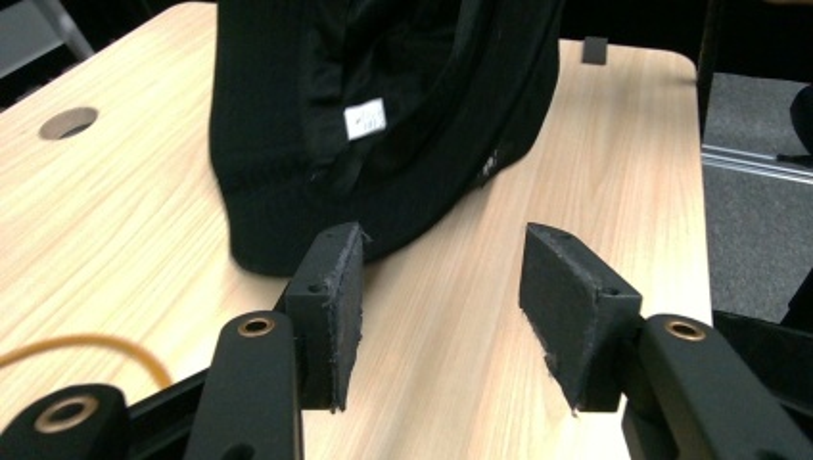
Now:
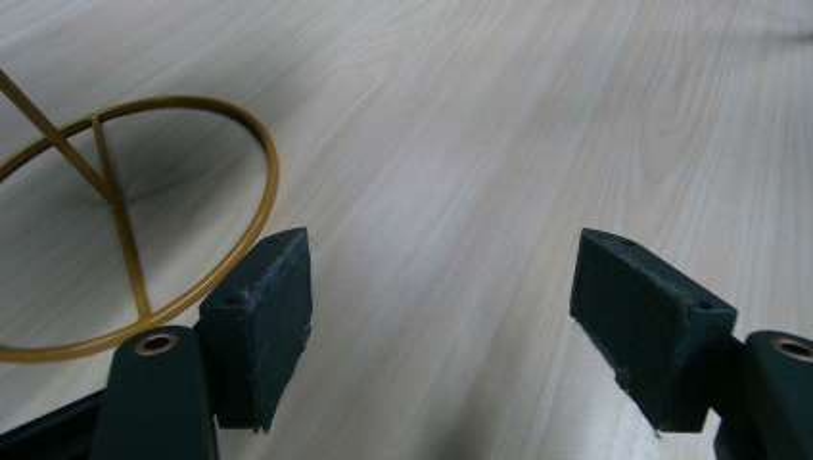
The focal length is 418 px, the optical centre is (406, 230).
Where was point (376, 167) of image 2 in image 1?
hidden
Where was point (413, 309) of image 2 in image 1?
out of view
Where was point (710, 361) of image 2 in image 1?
on the gripper
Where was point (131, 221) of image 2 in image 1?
out of view
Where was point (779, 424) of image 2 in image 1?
on the gripper
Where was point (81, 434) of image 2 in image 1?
on the gripper
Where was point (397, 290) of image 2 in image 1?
out of view
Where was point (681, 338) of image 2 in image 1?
on the gripper
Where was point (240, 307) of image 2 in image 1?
on the gripper
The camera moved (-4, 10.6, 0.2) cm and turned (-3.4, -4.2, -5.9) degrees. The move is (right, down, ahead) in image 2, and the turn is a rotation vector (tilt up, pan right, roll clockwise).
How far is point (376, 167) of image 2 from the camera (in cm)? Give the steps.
Match in image 1: hidden, so can't triangulate
Depth by eye ≈ 20.9 cm
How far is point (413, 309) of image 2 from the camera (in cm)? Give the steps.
Match in image 1: out of view, so can't triangulate
Depth by eye ≈ 16.2 cm
